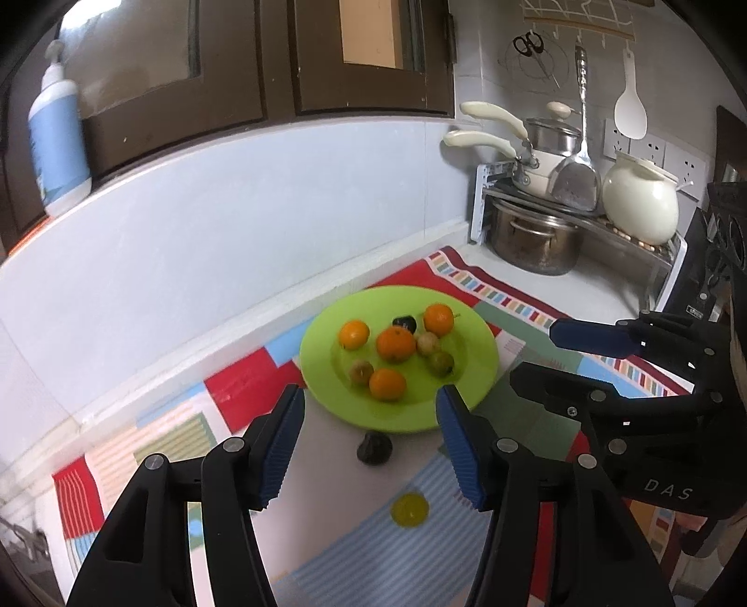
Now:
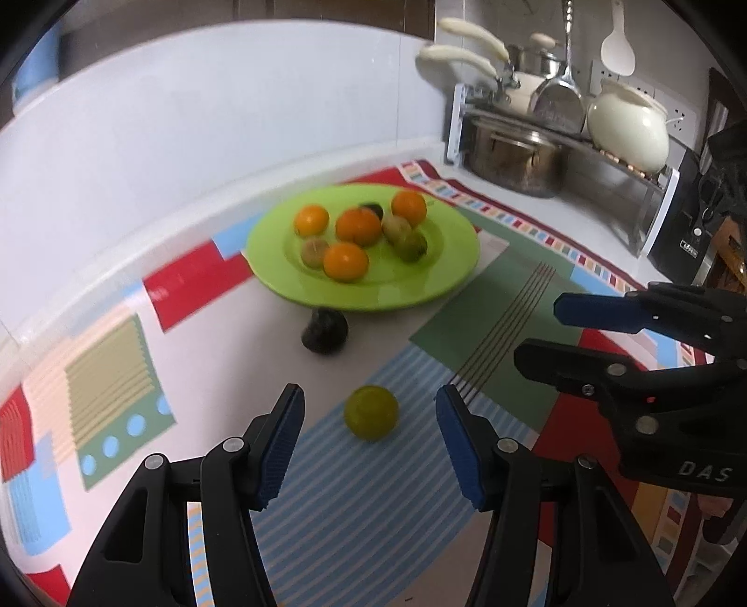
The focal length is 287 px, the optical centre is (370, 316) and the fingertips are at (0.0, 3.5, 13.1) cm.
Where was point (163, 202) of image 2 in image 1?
[217, 313]
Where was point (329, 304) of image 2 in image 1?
[376, 427]
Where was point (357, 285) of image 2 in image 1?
[397, 405]
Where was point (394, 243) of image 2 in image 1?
[427, 359]
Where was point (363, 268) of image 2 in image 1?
[402, 389]
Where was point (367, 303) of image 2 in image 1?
[407, 424]
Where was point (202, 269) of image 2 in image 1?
[259, 376]
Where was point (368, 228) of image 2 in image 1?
[404, 346]
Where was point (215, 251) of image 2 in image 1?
[269, 359]
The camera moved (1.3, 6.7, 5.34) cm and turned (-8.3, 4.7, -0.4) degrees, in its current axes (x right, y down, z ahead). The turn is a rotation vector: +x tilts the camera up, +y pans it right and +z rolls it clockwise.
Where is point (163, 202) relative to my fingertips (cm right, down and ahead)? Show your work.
In image 1: (217, 313)
Lens distortion: too large to triangulate
Depth by eye ≈ 20.9 cm
Right of the camera ≈ -20.1 cm
Down from the camera ≈ -11.1 cm
From the fingertips = (right, down, depth) - fingertips = (-20.1, -11.1, 20.9) - (0.0, 3.5, 13.1) = (-20.1, -14.6, 7.8) cm
Would closing now pinch that exact spot? no
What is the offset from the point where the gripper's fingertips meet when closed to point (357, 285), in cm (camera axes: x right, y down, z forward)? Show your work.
In image 1: (397, 405)
Lens distortion: small
With the camera's turn undone = (397, 405) rotated by (8.3, -4.7, 0.4) degrees = (372, 361)
Parallax in y = 361 - 285 = 76 px
Pixels from centre = 361 - 316 = 45 px
Depth = (focal length · move down - pixels from centre · move ahead) / parallax = (287 · 6.7 - 45 · 5.34) / 76 = (1922.9 - 240.3) / 76 = 1682.6 / 76 = 22.1 cm
Right of the camera = (x - centre x) · depth / focal length = (357 - 370) · 22.1 / 287 = -1.0 cm
Down from the camera = (y - centre y) · depth / focal length = (285 - 316) · 22.1 / 287 = -2.4 cm
From the fingertips = (right, down, depth) - fingertips = (-1.0, -2.4, 22.1) - (0.0, 3.5, 13.1) = (-1.0, -5.9, 9.0) cm
Would closing now pinch that exact spot? no
